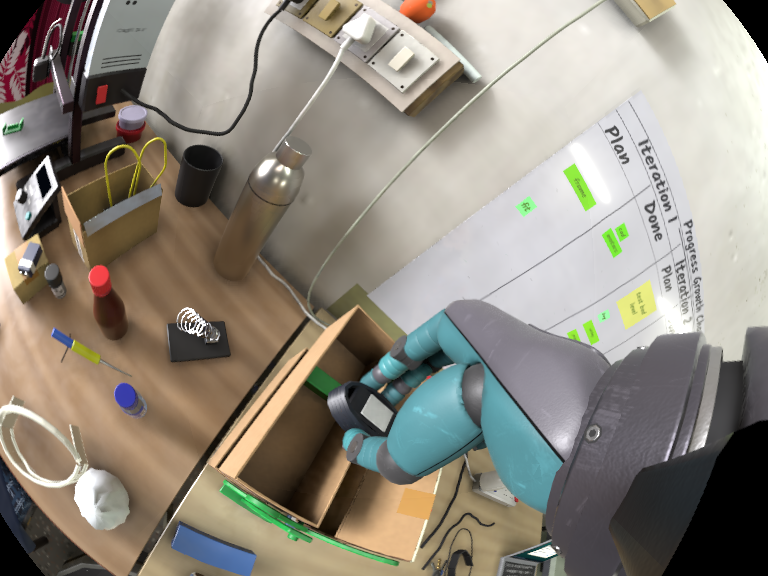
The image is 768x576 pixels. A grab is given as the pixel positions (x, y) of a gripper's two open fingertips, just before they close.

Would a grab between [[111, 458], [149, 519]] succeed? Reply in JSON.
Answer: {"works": false, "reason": "misses"}

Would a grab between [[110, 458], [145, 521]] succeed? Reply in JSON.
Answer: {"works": false, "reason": "misses"}

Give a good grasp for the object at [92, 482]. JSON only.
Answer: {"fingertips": [[81, 472], [123, 528]]}

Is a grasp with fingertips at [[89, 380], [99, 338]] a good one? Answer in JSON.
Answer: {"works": false, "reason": "blocked"}

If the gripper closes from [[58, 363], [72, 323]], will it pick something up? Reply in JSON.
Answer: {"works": true}

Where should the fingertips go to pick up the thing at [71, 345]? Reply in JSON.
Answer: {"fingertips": [[85, 334], [96, 378]]}

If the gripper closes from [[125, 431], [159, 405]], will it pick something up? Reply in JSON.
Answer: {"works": false, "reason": "slips"}

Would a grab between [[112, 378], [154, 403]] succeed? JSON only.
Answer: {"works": true}

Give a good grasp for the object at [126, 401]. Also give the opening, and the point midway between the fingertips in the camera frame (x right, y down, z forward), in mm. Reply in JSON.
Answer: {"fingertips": [[118, 414], [141, 385]], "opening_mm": 47, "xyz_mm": [-284, 125, 184]}

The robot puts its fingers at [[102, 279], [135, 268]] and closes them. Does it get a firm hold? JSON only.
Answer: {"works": false, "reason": "finger_hits_object"}

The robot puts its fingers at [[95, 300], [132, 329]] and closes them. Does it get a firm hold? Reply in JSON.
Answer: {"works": false, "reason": "finger_hits_object"}

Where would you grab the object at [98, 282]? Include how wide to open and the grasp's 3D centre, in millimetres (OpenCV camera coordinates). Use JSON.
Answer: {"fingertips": [[87, 302], [120, 288]], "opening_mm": 48, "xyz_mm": [-315, 8, 184]}

